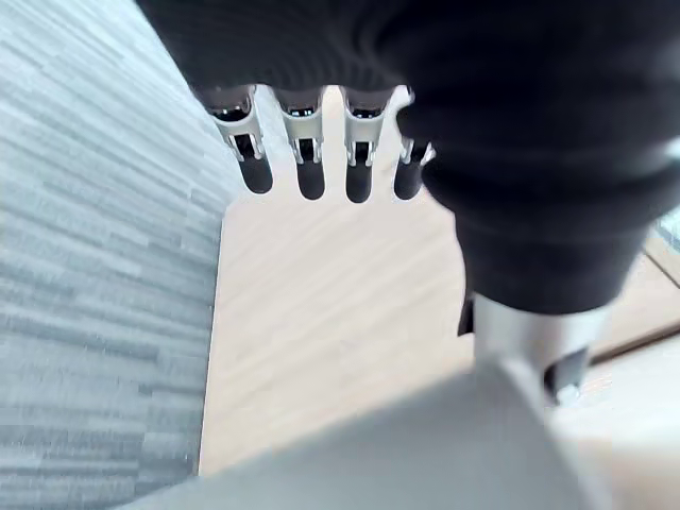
Operator: Camera distance of the spot at pixel (113,403), in cm? Leave out the unit.
Robot: 61.6
Operator: Could you estimate how far the spot at pixel (525,36) is from the camera, in cm? Leave out the unit.
Robot: 7.2
Operator: Which one is more distant from the lens: the spot at pixel (220,299) or the spot at pixel (71,38)?
Robot: spot at pixel (71,38)
Operator: Nearer to camera: the spot at pixel (431,217), or the spot at pixel (414,187)?
Robot: spot at pixel (414,187)
Operator: At what distance from the camera does the spot at pixel (18,236) appear, in cm? Leave out the unit.
Robot: 64.2
Operator: How far apart, point to point, are the spot at pixel (220,299) and the spot at pixel (525,36), in cm? Leave out the unit.
Robot: 93.6
